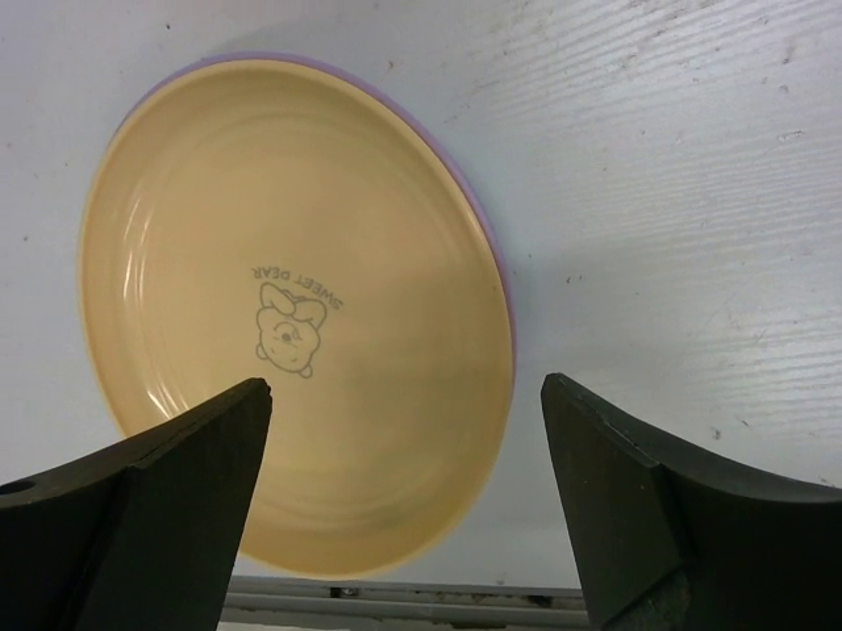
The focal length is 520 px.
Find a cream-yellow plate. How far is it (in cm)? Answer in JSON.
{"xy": [279, 235], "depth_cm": 20.8}
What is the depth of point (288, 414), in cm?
23.1
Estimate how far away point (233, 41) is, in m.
0.21
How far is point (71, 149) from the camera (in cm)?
25.6
